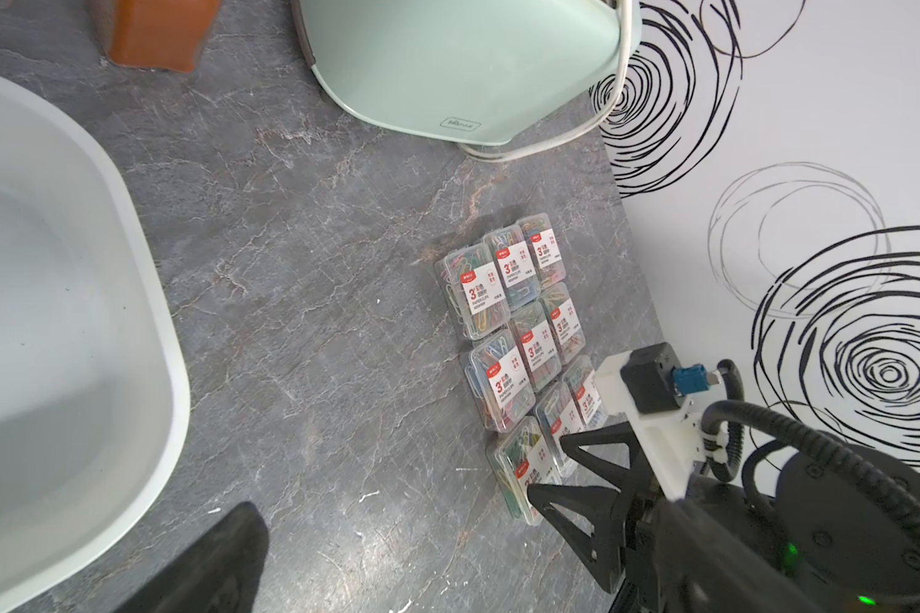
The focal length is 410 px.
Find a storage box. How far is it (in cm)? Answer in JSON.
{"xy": [154, 321], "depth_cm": 16.0}
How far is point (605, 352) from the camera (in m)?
0.52
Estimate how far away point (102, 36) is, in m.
0.21
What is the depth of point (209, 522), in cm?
21.1
